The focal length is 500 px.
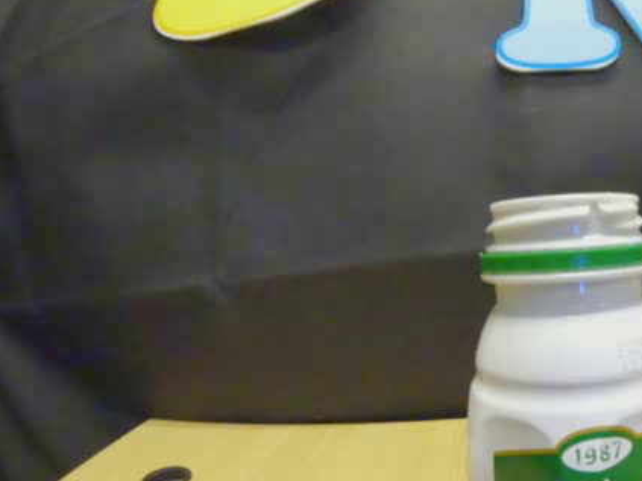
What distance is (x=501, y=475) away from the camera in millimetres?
85

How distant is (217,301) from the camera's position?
48.1 cm

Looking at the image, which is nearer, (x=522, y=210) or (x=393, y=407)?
(x=522, y=210)

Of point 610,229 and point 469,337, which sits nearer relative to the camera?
point 610,229

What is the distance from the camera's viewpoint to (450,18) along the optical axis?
1.242 feet

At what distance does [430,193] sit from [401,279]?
0.287 ft

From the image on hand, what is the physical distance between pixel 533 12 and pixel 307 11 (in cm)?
20.5

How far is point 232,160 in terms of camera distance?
1.490 feet

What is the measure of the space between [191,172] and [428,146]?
0.238 meters

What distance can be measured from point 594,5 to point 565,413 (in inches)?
17.08

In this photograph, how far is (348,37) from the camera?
40.0 cm

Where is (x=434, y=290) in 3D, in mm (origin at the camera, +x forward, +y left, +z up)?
(408, -98, -49)

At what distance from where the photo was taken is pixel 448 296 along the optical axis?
405 millimetres

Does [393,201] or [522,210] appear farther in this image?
[393,201]

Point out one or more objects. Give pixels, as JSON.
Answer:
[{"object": "uncapped white plastic water bottle", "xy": [585, 454]}]

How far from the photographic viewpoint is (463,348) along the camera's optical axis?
1.329 ft

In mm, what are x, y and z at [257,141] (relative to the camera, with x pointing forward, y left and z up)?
(438, 65, 98)

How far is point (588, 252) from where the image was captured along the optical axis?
3.11 inches
